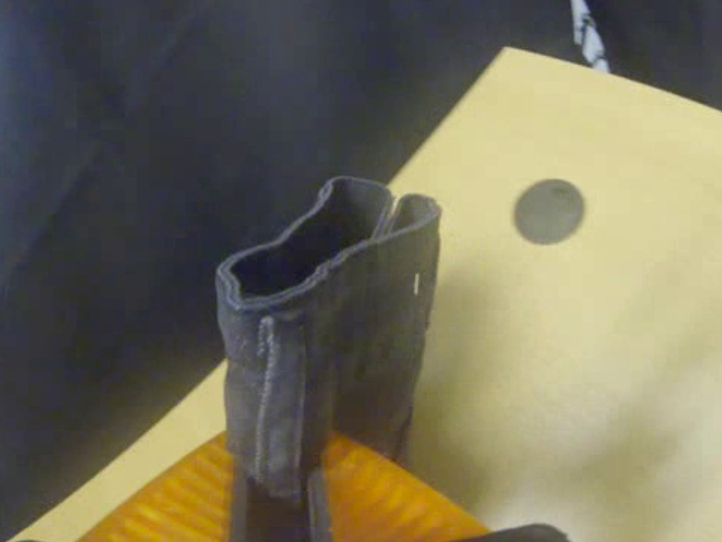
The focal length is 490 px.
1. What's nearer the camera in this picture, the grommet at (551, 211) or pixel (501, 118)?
the grommet at (551, 211)
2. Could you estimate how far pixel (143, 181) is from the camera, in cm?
43.7 centimetres
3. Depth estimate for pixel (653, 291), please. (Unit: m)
0.267 metres
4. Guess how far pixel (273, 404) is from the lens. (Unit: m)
0.109 metres
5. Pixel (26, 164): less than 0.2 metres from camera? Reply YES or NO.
NO
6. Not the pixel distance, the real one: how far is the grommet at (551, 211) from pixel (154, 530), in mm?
329 millimetres
